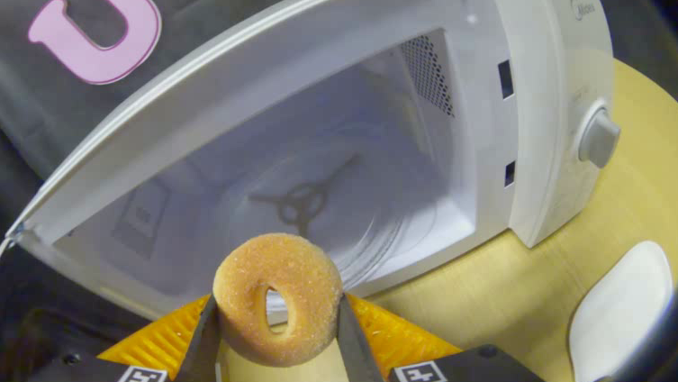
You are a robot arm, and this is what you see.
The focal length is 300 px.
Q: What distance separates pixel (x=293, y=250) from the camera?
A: It's about 13.2 cm away.
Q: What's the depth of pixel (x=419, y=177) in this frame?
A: Approximately 28.4 cm.
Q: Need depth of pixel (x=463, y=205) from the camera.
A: Approximately 23.0 cm.
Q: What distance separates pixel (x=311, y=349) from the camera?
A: Somewhere near 11.5 cm.
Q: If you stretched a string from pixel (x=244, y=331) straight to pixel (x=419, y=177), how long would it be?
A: Approximately 22.7 cm.
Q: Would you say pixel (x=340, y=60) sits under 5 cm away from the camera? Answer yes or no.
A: no
